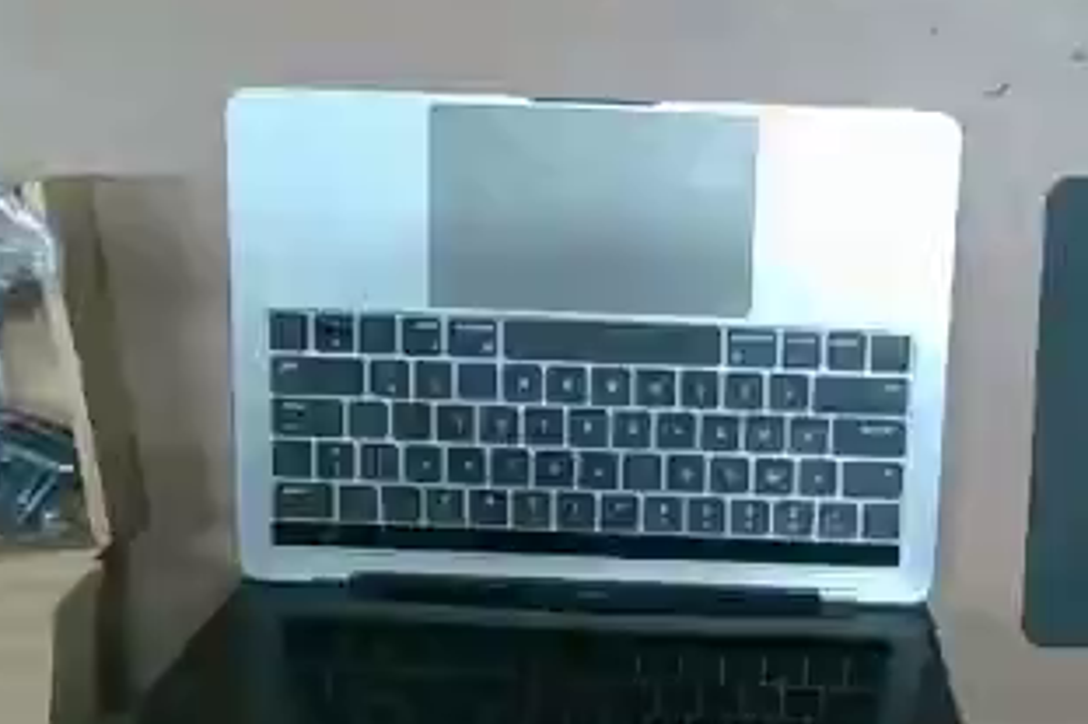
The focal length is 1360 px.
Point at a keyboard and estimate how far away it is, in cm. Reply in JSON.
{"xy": [627, 438], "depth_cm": 58.3}
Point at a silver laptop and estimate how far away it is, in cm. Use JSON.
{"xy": [557, 341], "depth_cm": 57.6}
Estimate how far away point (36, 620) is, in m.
0.528
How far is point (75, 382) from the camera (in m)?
0.545
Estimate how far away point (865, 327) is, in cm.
57.4
